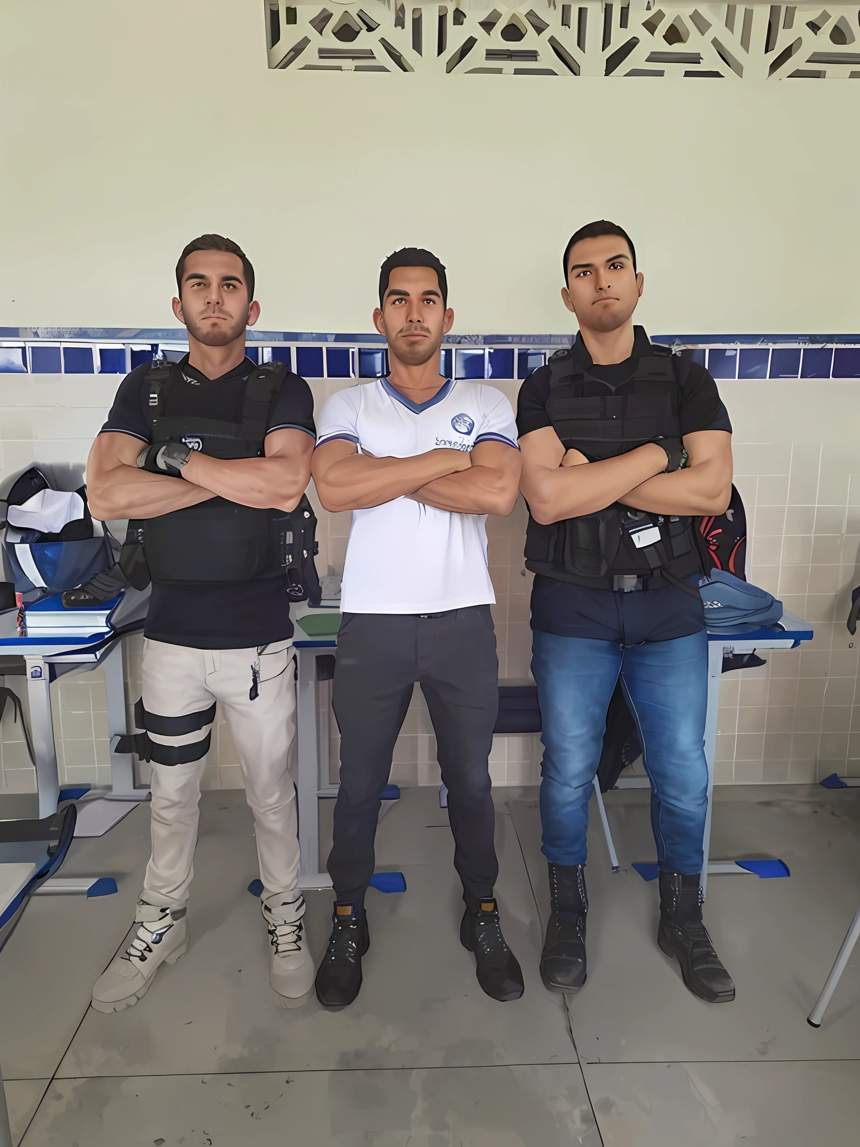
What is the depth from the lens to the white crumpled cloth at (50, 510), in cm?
250.4
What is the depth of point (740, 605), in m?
2.25
